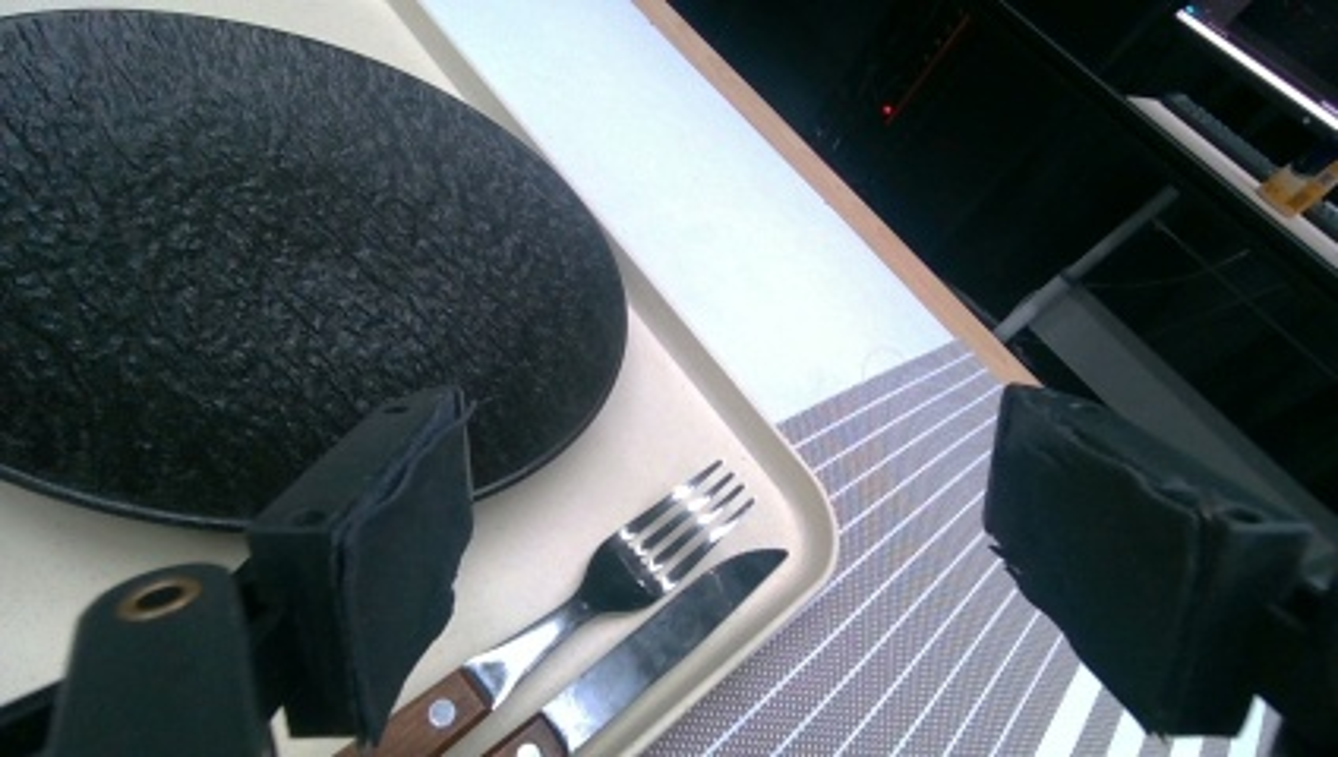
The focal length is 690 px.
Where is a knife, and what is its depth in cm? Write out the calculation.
Position in the image: (661, 641)
Opposite edges: (626, 641), (658, 680)
Apparent size = sqrt((658 - 626)**2 + (680 - 641)**2) = 50 px
True size ~ 1.4 cm
Distance = focal length * true size / apparent size = 690 * 1.4 / 50 = 19.3 cm
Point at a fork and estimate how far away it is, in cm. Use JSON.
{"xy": [642, 559], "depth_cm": 21.3}
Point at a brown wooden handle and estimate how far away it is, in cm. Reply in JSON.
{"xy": [433, 720], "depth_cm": 15.3}
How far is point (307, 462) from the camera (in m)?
0.167
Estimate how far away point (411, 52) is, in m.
0.328
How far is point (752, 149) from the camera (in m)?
0.453
